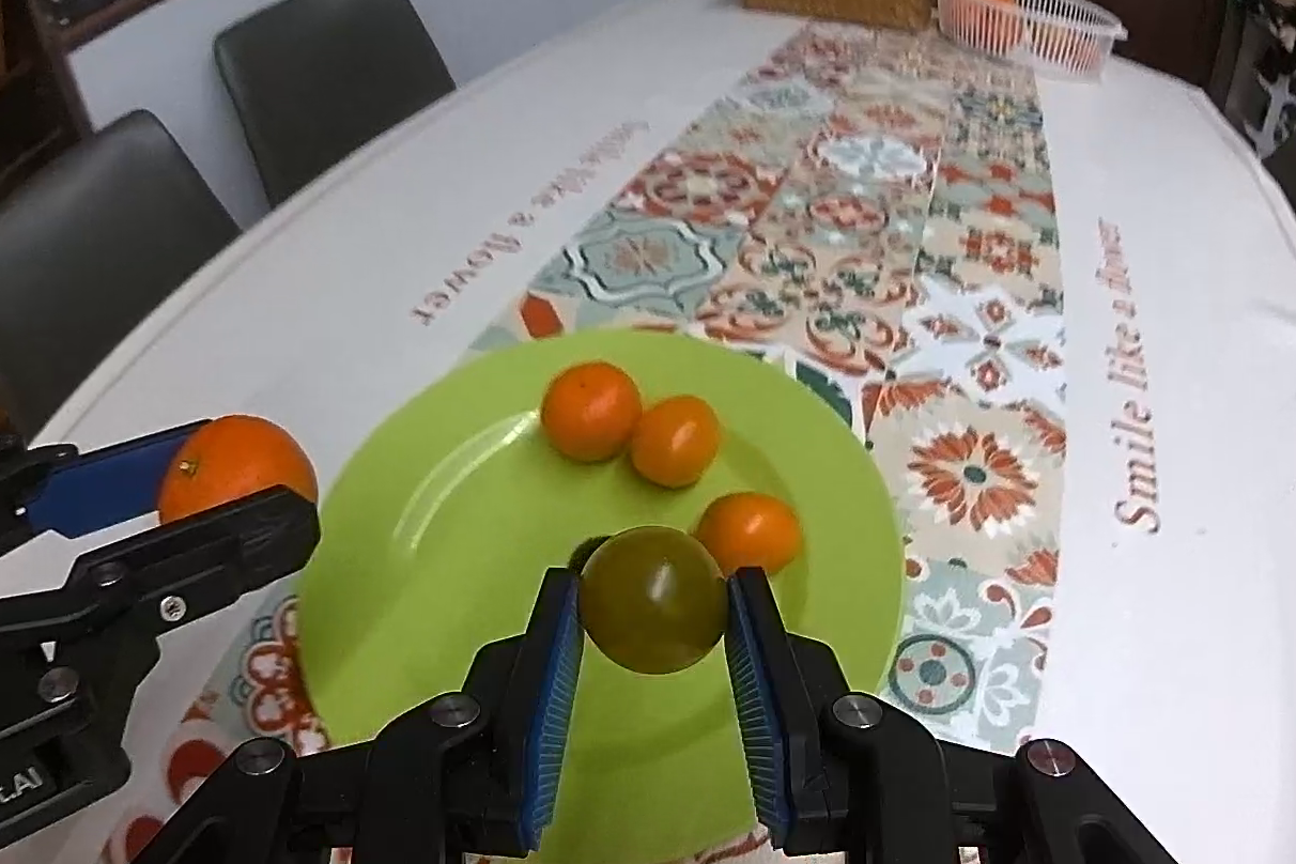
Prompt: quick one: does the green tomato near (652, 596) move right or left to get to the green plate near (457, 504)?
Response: Left

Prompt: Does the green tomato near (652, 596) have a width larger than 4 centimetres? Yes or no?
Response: No

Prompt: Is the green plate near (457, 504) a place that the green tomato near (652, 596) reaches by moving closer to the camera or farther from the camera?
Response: Farther

